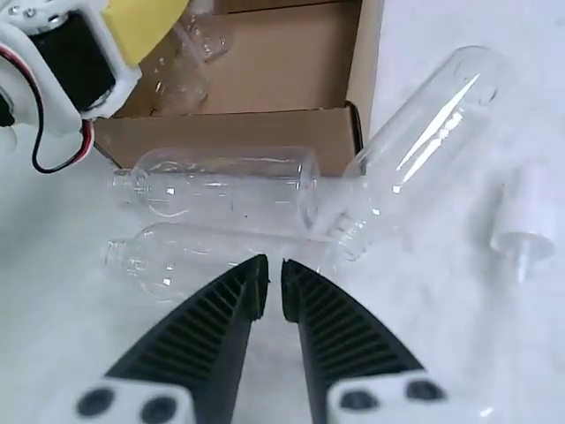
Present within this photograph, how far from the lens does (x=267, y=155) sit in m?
0.216

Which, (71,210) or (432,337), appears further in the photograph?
(71,210)

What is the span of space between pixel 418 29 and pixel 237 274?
24.0 centimetres

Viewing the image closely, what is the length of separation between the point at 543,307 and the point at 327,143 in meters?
0.122

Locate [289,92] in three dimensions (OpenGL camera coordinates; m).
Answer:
(-0.001, 0.083, -0.277)

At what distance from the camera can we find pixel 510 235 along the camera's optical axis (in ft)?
0.625

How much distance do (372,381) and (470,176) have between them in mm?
166

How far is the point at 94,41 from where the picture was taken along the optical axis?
17.7 centimetres

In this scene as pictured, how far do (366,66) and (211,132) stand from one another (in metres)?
0.088

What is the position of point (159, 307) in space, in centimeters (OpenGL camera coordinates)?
(-6.8, -5.0, -20.7)

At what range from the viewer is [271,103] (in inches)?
10.82

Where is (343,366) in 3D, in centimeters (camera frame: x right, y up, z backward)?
(1.2, -3.4, -8.8)

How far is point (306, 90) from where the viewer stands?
27.3 centimetres

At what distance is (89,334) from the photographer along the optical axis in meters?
0.212

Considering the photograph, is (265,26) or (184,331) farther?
(265,26)

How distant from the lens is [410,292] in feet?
0.615

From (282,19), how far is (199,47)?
69 millimetres

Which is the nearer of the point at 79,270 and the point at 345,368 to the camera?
the point at 345,368

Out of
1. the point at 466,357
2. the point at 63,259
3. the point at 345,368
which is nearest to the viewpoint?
the point at 345,368

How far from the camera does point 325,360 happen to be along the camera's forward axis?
0.091 metres

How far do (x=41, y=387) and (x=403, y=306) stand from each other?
0.184 metres

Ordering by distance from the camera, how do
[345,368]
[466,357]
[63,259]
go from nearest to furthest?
[345,368]
[466,357]
[63,259]

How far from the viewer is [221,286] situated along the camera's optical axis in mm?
117
